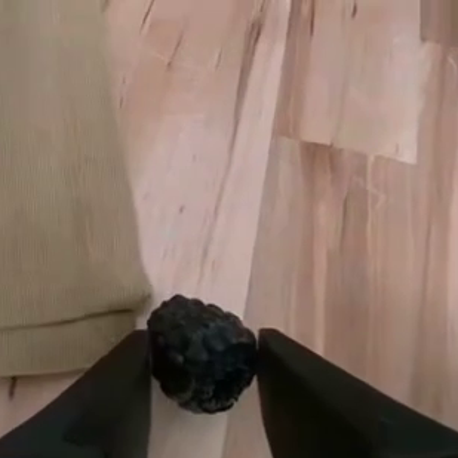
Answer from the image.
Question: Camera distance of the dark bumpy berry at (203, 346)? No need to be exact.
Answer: Roughly 10cm from the viewpoint.

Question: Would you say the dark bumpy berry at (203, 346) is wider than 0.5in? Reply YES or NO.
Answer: YES

